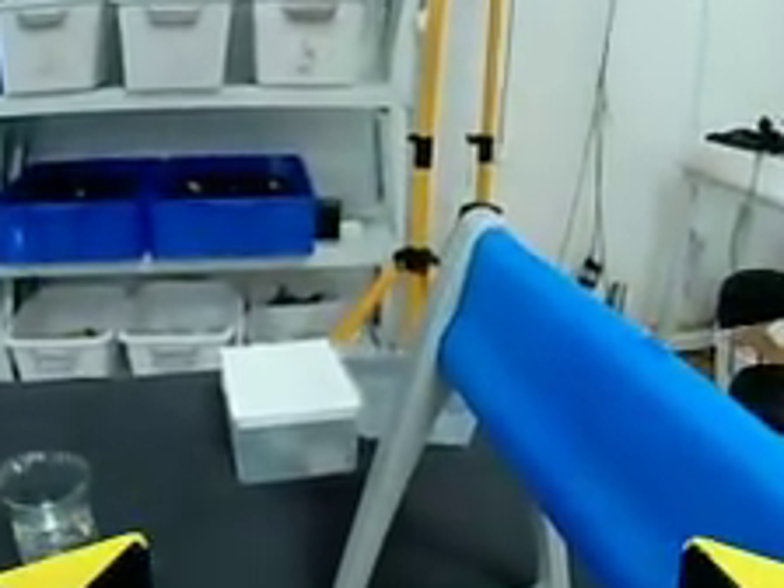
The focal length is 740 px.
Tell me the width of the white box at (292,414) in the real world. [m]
I'd estimate 0.106 m.
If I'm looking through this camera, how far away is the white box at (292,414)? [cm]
56.8 cm or so.
